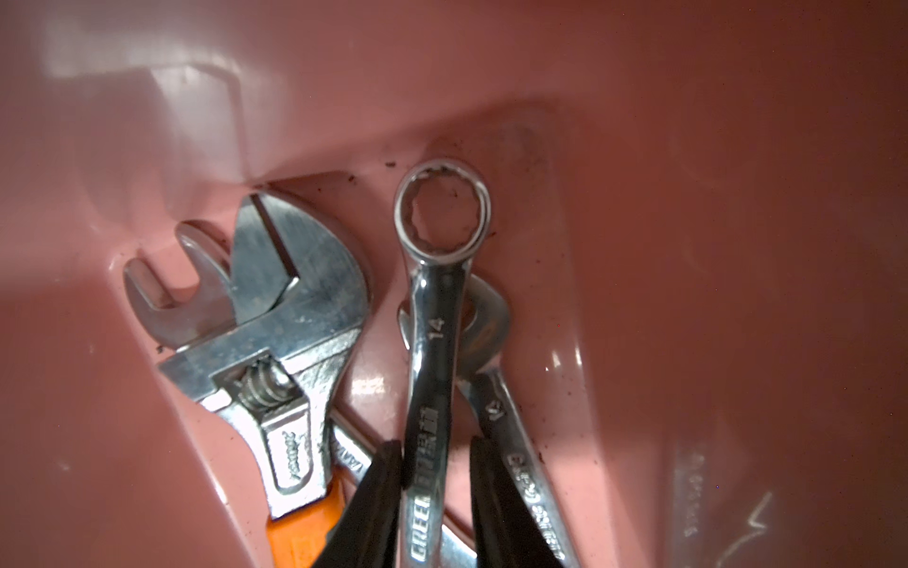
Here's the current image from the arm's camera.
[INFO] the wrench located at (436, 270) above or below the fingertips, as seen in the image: above
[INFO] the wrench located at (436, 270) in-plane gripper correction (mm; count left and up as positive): 3, 55
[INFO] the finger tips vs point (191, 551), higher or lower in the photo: higher
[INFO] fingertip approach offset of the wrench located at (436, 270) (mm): 9
